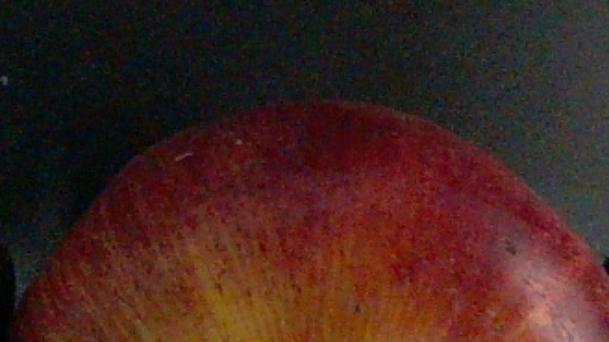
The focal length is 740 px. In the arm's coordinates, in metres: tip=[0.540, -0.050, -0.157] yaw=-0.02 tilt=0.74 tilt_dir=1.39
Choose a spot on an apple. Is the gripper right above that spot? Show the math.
Apple: at (319, 287)
Going straight down, the gripper lands at: (302, 275)
Error right in the picture: about -0.005 m, ignoring height (the point only appears right of the landing spot because of the viewpoint)
Error up in the picture: about -0.001 m
Picture right, in the arm's axes = (cos(yaw), sin(yaw)) = (cos(-0.02), sin(-0.02)) = (1.000, -0.020)
Picture up, in the arm's axes = (-sin(yaw), cos(yaw)) = (0.020, 1.000)
Move = error right * picture right + error up * picture up = -0.005 * (1.000, -0.020) + (-0.001) * (0.020, 1.000) = (-0.005, -0.001) m
Target = tip + move = (0.540, -0.050) + (-0.005, -0.001) = (0.535, -0.051) m
Length of the move = sqrt((-0.005)^2 + (-0.001)^2) = 0.005 m
Lined up (within 0.02 m)? 0.005 < 0.02, so yes
